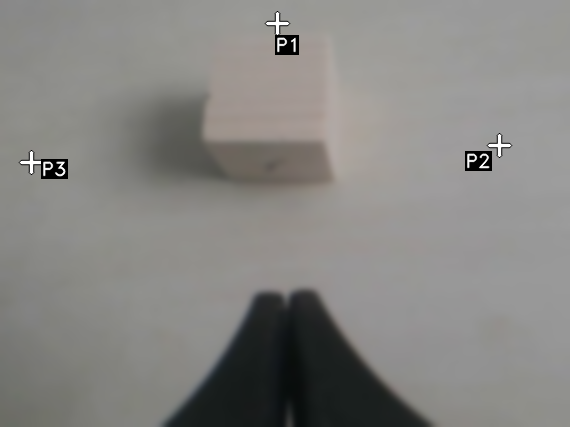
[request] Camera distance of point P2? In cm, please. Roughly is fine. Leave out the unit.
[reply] 26
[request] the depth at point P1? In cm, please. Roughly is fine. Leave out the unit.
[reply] 29
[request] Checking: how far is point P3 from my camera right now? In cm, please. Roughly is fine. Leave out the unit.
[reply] 29
